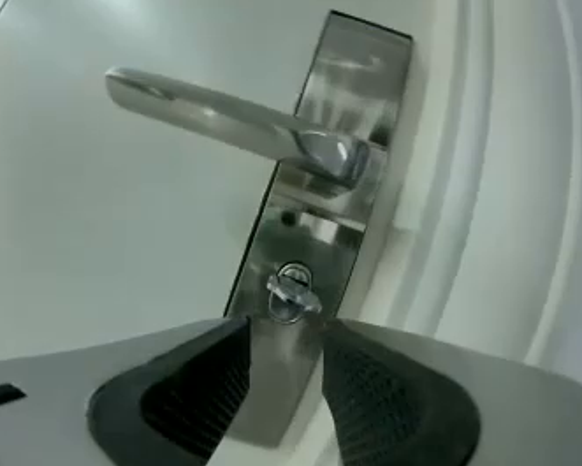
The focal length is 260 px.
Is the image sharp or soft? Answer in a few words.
Somewhat soft and blurry
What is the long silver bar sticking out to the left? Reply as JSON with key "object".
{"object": "door handle"}
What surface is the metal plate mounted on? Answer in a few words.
A pale, whitish door
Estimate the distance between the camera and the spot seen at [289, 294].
approximately 16.7 centimetres
